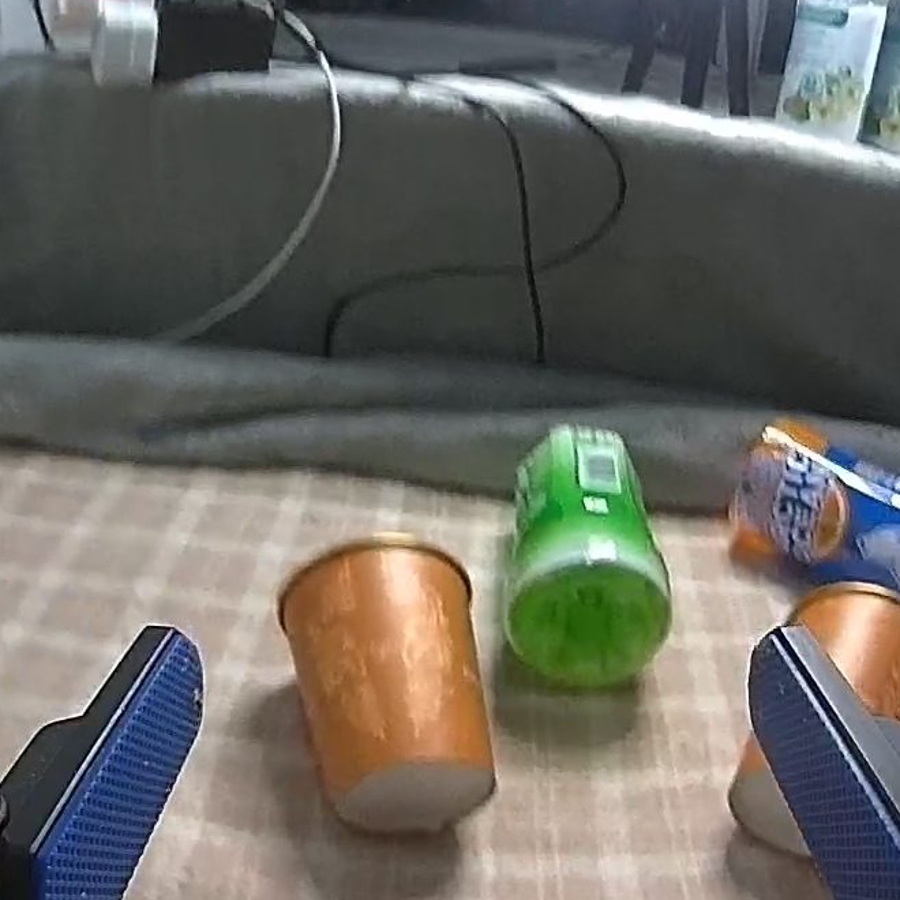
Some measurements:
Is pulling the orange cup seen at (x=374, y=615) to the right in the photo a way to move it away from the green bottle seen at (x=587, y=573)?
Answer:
No.
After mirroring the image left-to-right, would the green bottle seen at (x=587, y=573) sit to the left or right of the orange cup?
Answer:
Left.
